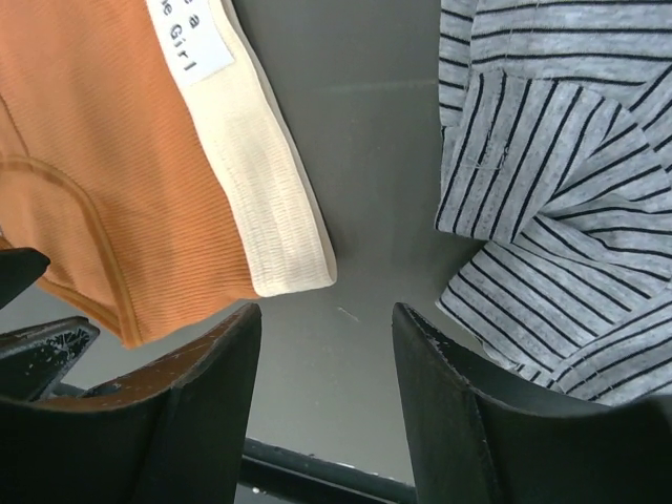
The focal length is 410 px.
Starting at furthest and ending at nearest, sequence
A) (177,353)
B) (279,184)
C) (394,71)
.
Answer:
(279,184) → (394,71) → (177,353)

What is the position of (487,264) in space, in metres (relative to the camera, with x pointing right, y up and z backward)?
(0.052, -0.003, -0.142)

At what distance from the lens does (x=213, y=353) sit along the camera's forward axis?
9.5 cm

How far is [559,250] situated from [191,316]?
0.164 m

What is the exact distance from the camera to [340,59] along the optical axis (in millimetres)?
140

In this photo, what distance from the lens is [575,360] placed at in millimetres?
137

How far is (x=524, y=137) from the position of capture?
0.385 feet

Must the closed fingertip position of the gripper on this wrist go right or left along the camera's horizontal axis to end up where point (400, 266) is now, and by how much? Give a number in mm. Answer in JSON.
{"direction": "right", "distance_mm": 29}

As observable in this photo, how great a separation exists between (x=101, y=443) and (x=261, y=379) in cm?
17.2

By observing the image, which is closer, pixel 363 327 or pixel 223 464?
pixel 223 464

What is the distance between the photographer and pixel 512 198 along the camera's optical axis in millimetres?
121

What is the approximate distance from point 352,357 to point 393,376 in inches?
0.78

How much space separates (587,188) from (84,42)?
206 mm

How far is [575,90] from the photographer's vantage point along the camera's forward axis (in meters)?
0.108

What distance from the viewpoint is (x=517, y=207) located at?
12.0cm

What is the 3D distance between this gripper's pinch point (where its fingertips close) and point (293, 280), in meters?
0.025

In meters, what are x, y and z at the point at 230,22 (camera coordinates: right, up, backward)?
(-0.037, 0.081, -0.142)

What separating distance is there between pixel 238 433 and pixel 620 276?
0.120 meters

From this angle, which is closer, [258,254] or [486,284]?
[486,284]

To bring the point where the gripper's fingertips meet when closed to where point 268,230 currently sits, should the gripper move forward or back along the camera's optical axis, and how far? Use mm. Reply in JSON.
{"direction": "forward", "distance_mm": 21}

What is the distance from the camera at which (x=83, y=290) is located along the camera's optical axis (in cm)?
24.3

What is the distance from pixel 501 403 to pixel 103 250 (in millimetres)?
212

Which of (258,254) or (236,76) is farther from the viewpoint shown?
(258,254)

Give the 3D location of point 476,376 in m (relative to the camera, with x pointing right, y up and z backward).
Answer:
(0.028, -0.024, -0.083)

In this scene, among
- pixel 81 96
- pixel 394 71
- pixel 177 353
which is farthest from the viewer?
pixel 81 96

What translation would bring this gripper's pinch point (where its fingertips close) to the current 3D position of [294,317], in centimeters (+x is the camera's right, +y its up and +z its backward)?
(-1.5, -0.9, -4.1)

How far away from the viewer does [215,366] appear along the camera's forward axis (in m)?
0.090
